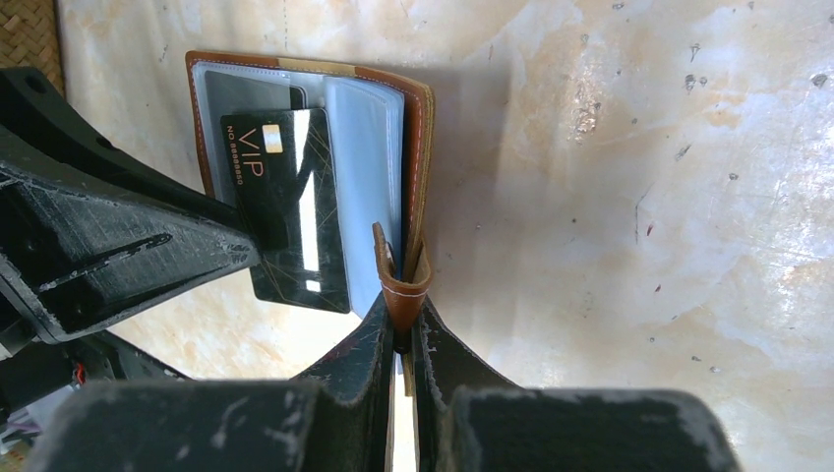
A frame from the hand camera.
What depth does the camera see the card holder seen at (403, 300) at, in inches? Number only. 4.6
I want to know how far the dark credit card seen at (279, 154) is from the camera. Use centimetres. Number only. 17.2
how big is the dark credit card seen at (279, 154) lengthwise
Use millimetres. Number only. 87
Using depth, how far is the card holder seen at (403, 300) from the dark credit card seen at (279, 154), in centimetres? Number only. 9.1
